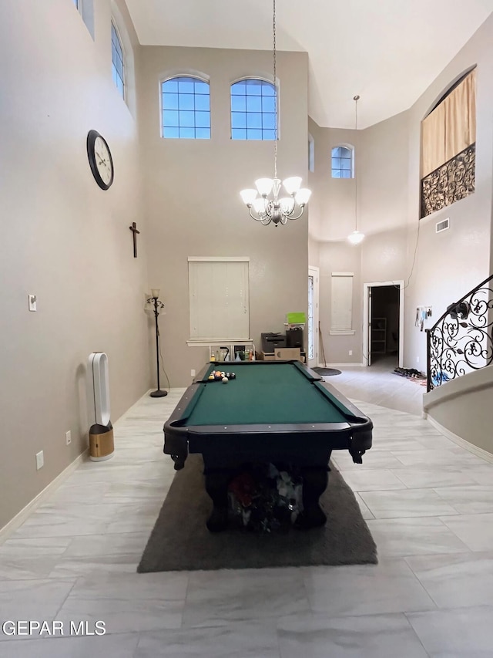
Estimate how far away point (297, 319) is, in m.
5.449
